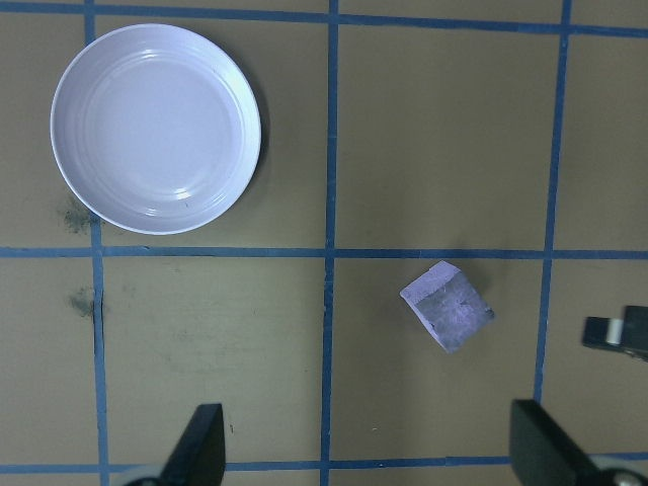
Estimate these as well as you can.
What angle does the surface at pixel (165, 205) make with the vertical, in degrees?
Around 71°
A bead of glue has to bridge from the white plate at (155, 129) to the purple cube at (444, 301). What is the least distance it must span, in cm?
Around 19.0 cm
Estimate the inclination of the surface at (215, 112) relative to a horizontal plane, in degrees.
Around 3°
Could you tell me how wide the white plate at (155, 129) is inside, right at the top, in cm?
Around 18.8 cm
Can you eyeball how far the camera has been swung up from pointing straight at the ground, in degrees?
Around 7°
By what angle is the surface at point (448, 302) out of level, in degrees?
Around 1°
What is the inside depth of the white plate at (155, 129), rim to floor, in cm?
Around 2.2 cm
